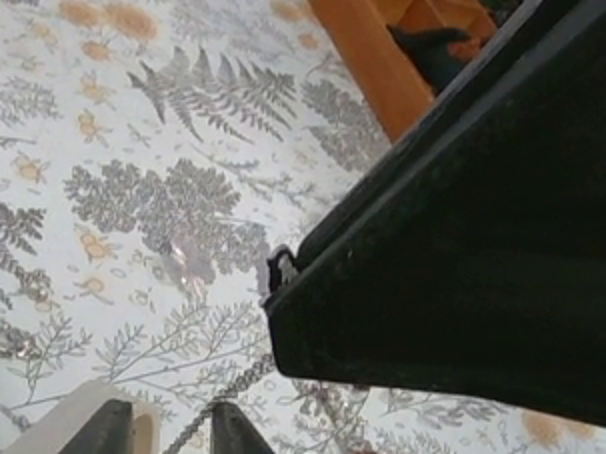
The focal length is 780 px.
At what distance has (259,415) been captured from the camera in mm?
397

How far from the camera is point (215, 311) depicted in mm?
428

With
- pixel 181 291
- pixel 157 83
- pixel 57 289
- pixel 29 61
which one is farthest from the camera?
pixel 157 83

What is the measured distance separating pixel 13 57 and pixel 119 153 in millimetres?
92

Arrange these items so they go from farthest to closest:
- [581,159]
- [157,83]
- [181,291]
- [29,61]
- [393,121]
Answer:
[393,121], [157,83], [29,61], [181,291], [581,159]

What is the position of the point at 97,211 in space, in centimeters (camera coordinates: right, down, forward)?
(-11.6, -0.9, 43.1)

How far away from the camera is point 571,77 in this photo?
89mm

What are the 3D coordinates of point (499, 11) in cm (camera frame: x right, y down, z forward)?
(18.3, -20.4, 81.3)

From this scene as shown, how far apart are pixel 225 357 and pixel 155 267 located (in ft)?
0.211

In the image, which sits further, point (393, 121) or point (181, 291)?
point (393, 121)

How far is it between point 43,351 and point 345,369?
0.270 meters

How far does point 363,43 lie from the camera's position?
0.685 meters

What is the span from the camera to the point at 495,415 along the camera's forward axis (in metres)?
0.499

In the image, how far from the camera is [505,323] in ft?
0.348

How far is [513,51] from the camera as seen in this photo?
99mm

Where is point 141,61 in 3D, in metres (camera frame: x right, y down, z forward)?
(-0.113, -0.115, 0.548)

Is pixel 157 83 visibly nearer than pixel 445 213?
No

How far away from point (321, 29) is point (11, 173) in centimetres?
38.1

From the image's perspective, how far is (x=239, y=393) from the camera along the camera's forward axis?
0.399 metres

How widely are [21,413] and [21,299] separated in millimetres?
63

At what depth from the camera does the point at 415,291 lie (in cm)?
10.7

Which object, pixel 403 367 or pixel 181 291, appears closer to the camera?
pixel 403 367

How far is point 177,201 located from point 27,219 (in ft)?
0.330
